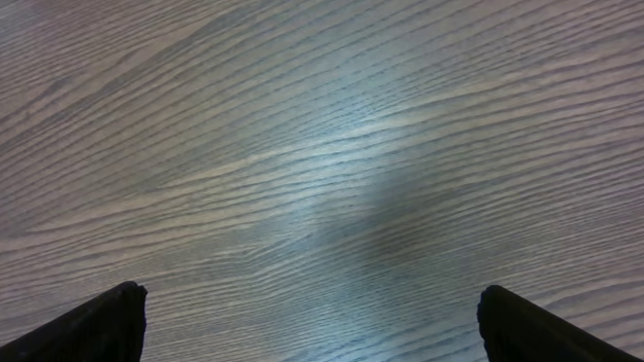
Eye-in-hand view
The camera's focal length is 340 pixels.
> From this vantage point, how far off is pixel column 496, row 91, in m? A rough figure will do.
0.25 meters
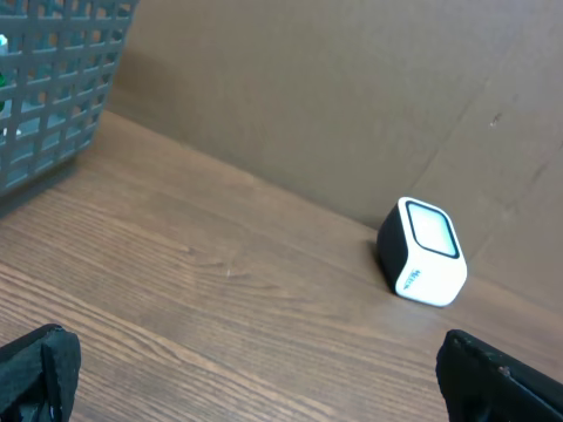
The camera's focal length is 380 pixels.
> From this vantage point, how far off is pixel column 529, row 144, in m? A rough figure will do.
0.56 meters
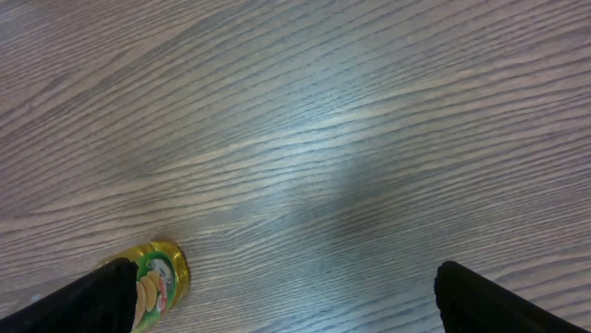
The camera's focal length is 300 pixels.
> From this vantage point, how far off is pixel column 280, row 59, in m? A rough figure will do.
0.26 meters
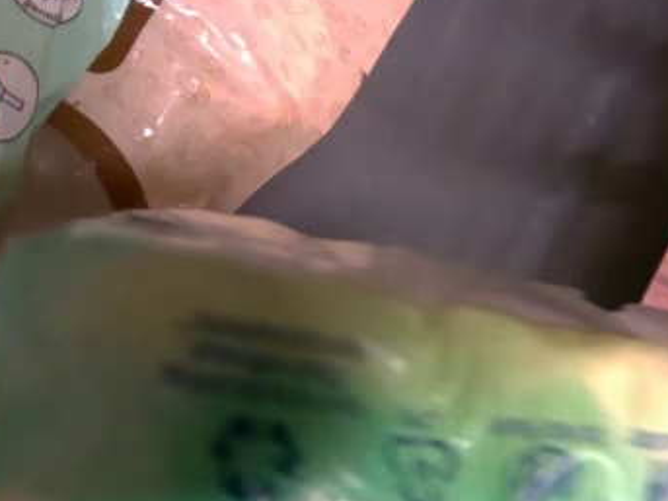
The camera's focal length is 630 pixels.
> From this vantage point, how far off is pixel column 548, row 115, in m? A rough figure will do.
0.16 meters
